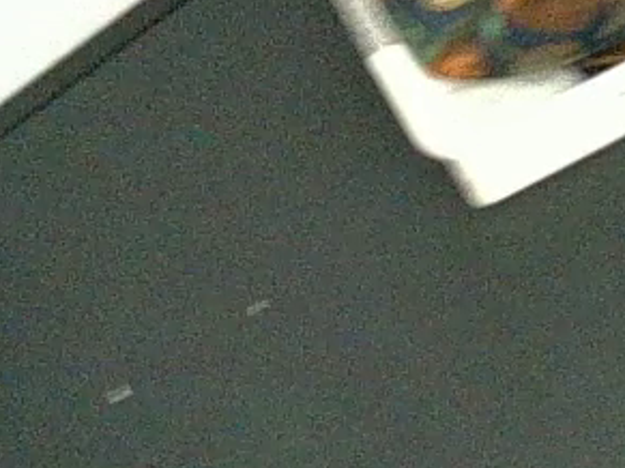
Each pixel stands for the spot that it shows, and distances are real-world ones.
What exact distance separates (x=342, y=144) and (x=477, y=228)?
89mm

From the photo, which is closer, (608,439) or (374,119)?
(608,439)

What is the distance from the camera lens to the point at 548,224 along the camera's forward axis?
1.351 feet

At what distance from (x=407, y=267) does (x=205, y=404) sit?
125mm

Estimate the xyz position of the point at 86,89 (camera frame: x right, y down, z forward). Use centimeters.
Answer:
(-13.4, -8.6, 52.4)

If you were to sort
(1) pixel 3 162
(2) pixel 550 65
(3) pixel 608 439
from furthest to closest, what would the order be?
(1) pixel 3 162 > (2) pixel 550 65 > (3) pixel 608 439

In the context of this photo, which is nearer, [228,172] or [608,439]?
[608,439]

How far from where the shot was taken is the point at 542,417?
38.2cm

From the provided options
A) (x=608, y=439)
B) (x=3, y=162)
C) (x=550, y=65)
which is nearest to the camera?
(x=608, y=439)

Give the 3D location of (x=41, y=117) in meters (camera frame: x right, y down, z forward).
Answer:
(-0.162, -0.070, 0.527)

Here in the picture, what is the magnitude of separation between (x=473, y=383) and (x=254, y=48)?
23.2cm

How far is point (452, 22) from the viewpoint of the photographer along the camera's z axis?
0.437 m

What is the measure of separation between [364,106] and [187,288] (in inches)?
5.40

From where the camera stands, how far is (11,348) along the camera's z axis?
1.569ft

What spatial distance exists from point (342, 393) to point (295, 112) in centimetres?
16.0

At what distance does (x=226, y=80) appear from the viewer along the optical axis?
1.628ft

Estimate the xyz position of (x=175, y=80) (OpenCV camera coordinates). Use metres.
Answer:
(-0.079, -0.089, 0.507)

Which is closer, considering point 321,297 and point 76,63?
point 321,297

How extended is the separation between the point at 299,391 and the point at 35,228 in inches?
7.53

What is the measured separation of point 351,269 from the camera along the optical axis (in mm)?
435

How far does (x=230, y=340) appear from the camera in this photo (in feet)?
1.446

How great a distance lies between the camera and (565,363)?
38.7 cm

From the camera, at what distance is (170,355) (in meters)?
0.448
